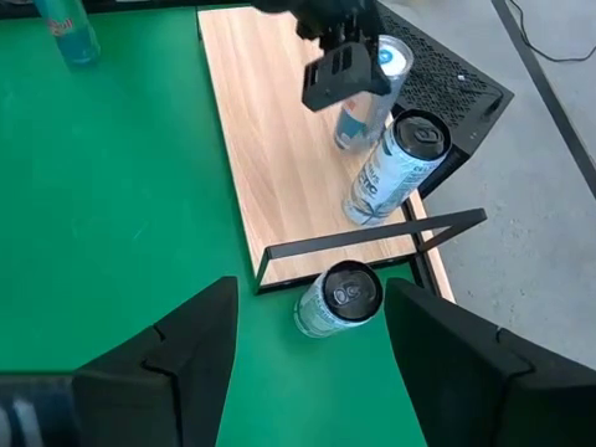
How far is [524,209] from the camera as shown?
1625 mm

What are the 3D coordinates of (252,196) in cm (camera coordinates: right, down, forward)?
(-5.5, -3.2, 48.2)

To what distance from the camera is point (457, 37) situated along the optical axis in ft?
6.232

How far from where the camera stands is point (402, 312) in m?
0.096

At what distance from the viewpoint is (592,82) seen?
1941mm

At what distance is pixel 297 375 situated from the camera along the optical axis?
468mm

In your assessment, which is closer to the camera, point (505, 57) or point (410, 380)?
point (410, 380)

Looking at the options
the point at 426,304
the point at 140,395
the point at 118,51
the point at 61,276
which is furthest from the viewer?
the point at 118,51

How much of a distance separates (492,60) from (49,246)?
2.004 metres

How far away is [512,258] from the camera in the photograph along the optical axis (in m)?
1.536

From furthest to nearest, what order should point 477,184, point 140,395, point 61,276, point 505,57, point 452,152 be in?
point 505,57 → point 477,184 → point 452,152 → point 61,276 → point 140,395

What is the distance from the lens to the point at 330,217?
19.29 inches

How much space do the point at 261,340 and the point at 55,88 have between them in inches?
17.39

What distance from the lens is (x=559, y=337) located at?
4.778ft

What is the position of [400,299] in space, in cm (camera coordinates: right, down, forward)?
(2.4, 1.8, 9.8)

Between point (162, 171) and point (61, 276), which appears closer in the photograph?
point (61, 276)

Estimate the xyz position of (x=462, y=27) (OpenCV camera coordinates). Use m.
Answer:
(0.767, -0.916, 1.926)

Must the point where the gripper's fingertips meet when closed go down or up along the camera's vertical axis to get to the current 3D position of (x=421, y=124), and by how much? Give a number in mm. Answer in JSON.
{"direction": "up", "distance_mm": 107}

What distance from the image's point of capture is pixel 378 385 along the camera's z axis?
18.89 inches

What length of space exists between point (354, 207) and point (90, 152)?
35.0cm

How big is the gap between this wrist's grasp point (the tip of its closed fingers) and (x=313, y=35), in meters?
0.300

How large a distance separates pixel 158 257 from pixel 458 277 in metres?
1.244

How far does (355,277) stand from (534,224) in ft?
5.008

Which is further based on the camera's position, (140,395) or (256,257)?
(256,257)

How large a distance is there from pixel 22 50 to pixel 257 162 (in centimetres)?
38.3

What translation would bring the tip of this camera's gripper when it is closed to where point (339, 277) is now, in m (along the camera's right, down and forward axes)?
(0.031, 0.027, 0.241)

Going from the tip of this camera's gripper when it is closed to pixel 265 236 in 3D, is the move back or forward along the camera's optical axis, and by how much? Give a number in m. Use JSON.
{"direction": "forward", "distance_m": 0.359}
